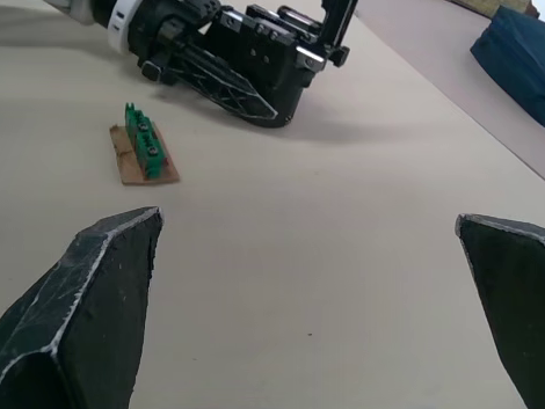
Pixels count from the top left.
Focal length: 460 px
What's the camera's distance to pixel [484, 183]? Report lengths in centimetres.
33.1 cm
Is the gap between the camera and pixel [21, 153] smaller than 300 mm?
yes
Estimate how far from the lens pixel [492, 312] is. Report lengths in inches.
3.6 in
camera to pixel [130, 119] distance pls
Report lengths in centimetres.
25.2 cm
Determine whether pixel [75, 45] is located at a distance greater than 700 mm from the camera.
no
